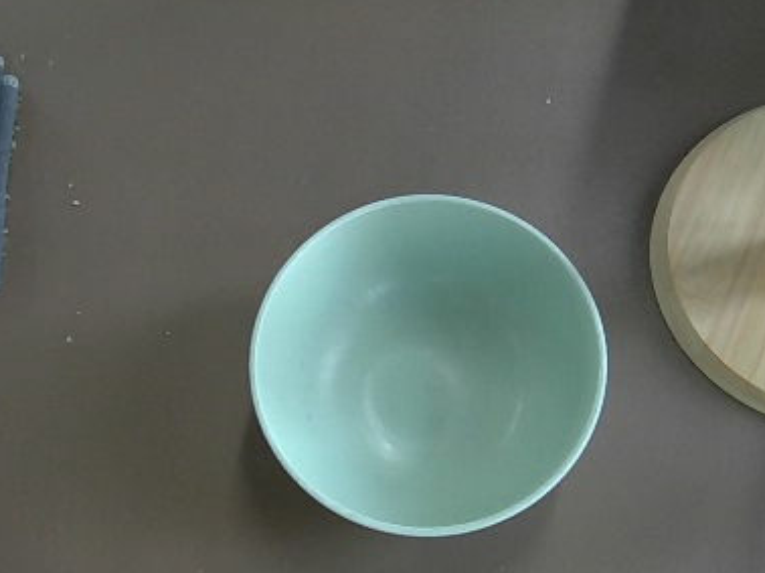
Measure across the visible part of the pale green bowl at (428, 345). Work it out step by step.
Physical size ≈ 13.3 cm
Edge pixels: (251, 365), (606, 365)
Size in the image = 606 − 251 = 355 px
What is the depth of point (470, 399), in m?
0.397
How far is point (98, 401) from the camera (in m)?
0.422
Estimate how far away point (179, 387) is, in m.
0.420
